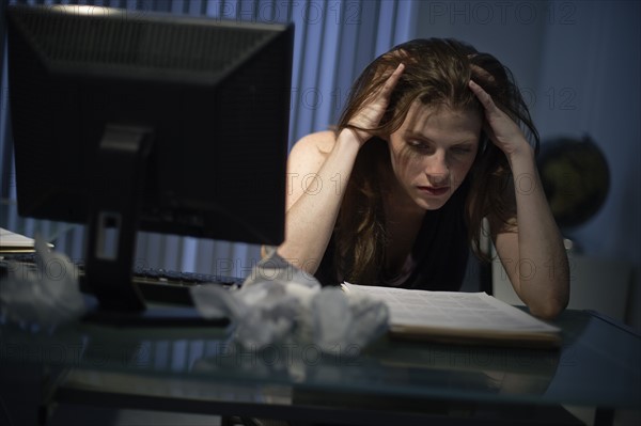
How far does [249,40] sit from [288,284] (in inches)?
12.7

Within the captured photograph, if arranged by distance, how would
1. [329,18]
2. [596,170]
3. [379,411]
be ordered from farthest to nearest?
1. [329,18]
2. [596,170]
3. [379,411]

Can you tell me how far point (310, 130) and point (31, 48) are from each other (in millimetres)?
2333

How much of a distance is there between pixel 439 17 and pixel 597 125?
2.62 ft

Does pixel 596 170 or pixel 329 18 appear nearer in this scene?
pixel 596 170

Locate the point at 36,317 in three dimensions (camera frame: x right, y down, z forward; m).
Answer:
(-0.34, 0.12, 0.94)

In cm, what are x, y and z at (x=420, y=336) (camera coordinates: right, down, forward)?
(13, 16, 102)

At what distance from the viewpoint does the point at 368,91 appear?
167 cm

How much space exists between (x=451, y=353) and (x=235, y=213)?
344 mm

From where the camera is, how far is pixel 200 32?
1034mm

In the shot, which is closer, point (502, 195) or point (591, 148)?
point (502, 195)

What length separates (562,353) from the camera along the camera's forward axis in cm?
105

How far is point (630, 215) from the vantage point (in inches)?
119

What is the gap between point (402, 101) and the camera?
160 cm

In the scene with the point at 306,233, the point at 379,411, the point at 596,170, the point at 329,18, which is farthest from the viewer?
the point at 329,18

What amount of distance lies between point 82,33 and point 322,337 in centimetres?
53

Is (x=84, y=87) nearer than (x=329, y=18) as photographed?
Yes

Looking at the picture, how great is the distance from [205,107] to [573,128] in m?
2.59

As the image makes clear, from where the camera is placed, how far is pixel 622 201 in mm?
3072

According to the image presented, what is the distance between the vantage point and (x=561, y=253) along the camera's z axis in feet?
5.32

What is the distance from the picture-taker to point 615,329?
1292 mm

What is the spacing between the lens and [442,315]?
3.65 ft

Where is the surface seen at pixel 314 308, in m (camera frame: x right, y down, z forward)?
(-0.01, 0.11, 0.90)
